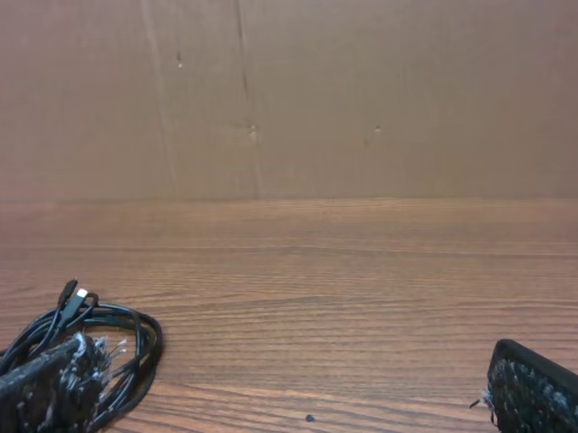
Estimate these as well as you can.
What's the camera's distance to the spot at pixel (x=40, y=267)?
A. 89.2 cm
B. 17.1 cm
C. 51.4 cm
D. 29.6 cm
C.
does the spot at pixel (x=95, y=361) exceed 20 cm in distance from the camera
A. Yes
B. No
B.
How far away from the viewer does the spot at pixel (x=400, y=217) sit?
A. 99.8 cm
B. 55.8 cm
B.
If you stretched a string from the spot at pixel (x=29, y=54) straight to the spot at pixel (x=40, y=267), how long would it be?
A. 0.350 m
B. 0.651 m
A.
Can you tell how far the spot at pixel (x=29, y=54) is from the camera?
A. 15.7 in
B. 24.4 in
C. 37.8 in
B.
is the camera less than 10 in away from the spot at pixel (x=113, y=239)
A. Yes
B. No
B.
